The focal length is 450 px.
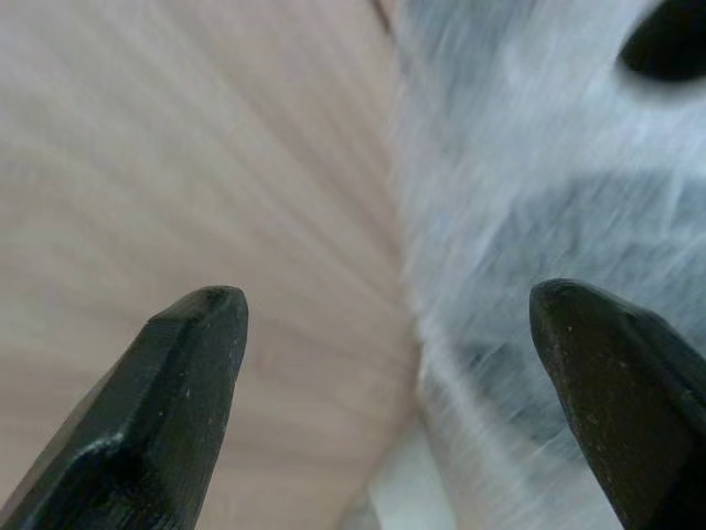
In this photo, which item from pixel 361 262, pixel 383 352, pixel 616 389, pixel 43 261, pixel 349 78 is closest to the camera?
pixel 616 389

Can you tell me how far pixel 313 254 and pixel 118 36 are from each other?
19.8cm

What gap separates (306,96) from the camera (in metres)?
0.29

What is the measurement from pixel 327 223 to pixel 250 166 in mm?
88

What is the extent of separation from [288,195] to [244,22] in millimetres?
112

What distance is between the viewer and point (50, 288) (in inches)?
9.05

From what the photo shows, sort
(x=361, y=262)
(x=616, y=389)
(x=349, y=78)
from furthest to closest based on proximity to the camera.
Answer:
(x=361, y=262), (x=349, y=78), (x=616, y=389)

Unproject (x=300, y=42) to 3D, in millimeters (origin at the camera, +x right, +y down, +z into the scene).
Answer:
(-34, -132, 270)

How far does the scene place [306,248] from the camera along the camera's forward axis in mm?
351

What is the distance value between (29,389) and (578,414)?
27.7 cm

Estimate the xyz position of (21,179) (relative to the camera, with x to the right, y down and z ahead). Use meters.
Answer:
(-0.151, -0.037, 0.201)

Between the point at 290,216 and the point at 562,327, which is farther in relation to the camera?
the point at 290,216

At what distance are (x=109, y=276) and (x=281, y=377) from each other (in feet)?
0.63

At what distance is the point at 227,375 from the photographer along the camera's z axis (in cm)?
8.7

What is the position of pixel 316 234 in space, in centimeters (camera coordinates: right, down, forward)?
(-3.2, -2.1, 35.1)

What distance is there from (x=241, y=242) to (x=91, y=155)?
4.25 inches

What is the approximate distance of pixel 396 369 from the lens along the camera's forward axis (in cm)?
55.5

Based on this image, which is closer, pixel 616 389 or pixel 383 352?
pixel 616 389

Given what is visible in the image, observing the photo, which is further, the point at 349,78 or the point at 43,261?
the point at 349,78

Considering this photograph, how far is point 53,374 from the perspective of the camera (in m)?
0.25

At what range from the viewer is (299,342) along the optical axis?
0.40 metres

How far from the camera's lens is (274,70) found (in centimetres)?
26.5

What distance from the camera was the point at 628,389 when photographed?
68 mm
